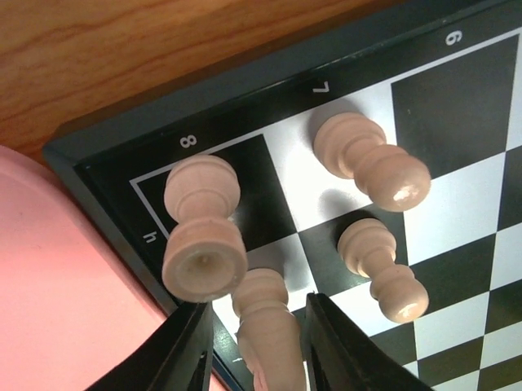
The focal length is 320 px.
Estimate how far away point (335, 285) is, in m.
0.10
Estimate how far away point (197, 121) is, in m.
0.07
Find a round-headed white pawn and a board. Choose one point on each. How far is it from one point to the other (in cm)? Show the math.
Round-headed white pawn: pixel (269, 345), depth ~ 7.9 cm
Board: pixel (441, 87), depth ~ 7.6 cm
Offset in the image plane ~ 7.5 cm
Depth offset = 7.9 - 7.6 = 0.3 cm
Distance = sqrt(offset in the image plane**2 + depth offset**2) = sqrt(7.5**2 + 0.3**2) = 7.5 cm
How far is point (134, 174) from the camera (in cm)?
7.3
